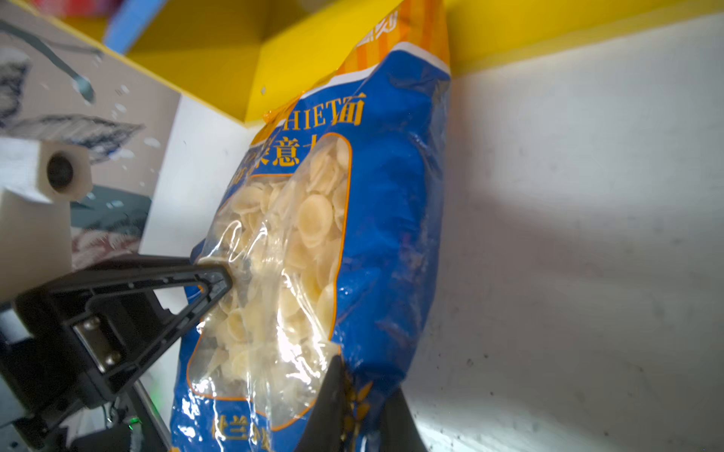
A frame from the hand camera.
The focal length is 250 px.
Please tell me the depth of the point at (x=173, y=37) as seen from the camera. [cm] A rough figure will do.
26 centimeters
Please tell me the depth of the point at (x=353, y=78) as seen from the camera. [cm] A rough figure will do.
14 centimeters
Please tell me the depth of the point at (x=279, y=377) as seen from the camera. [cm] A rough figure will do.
11 centimeters
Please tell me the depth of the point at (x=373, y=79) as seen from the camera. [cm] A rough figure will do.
13 centimeters
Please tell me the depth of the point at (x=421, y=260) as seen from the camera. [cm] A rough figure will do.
10 centimeters
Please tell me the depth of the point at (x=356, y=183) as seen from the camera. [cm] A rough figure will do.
11 centimeters
